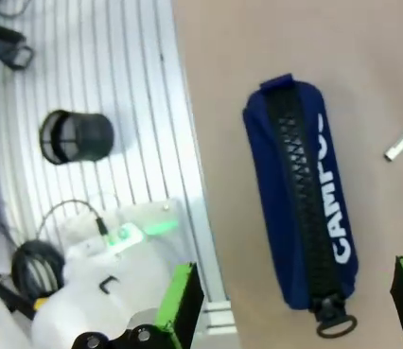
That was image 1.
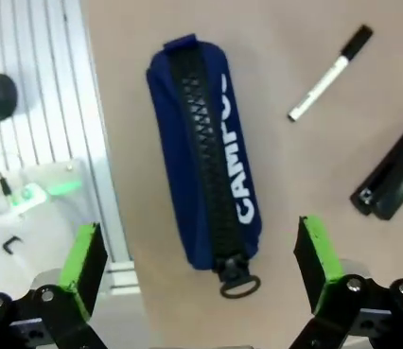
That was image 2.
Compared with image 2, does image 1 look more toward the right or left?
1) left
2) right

1

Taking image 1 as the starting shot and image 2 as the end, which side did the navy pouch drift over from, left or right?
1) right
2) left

1

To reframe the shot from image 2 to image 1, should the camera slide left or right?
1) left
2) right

1

